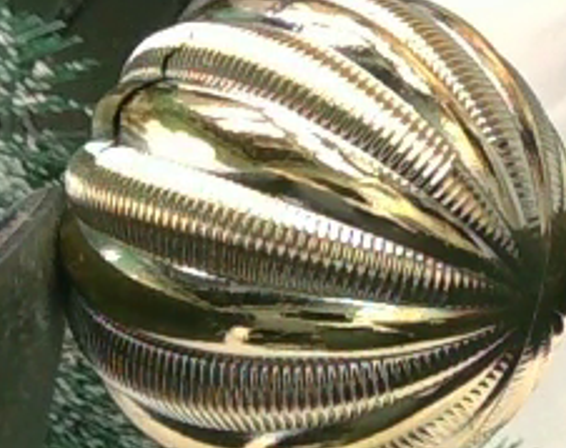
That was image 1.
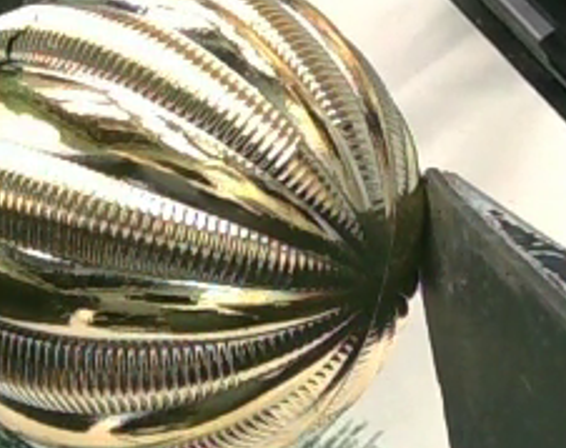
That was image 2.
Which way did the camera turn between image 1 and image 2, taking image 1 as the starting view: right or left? right
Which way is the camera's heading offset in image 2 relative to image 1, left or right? right
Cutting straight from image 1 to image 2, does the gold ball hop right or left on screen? left
